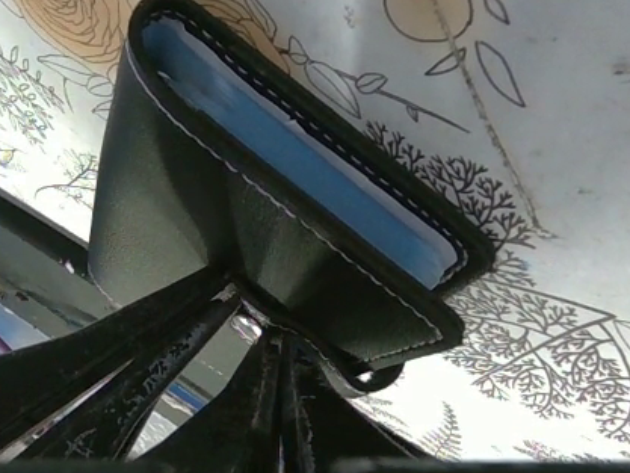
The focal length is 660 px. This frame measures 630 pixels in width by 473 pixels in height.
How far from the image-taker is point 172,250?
14.7 centimetres

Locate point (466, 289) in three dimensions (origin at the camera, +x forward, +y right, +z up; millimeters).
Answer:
(126, 29, -10)

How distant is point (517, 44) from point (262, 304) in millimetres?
79

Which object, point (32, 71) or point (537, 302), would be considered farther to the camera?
point (32, 71)

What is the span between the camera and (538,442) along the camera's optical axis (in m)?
0.15

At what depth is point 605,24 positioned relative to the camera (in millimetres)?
77

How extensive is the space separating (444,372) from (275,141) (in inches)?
2.83

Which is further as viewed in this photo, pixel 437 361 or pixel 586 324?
pixel 437 361

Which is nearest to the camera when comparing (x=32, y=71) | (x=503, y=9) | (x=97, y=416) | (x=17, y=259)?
(x=503, y=9)

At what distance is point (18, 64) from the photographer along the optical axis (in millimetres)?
162

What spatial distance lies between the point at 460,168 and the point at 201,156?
4.5 centimetres

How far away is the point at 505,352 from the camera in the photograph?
0.13m

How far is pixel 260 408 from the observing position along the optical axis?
9.6 cm

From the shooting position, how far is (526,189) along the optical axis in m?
0.10

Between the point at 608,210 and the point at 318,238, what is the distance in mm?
46

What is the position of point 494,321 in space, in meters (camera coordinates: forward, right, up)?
(0.128, 0.035, -0.017)

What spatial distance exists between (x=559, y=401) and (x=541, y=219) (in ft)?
0.17

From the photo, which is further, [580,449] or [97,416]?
[580,449]

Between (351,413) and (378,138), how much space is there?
0.04 metres

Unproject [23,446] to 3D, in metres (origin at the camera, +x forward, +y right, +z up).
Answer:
(0.106, -0.049, -0.035)

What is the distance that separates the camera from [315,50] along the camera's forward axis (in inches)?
4.10

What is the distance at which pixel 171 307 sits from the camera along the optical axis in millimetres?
128

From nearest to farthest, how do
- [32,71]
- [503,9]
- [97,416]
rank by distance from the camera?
[503,9] → [97,416] → [32,71]
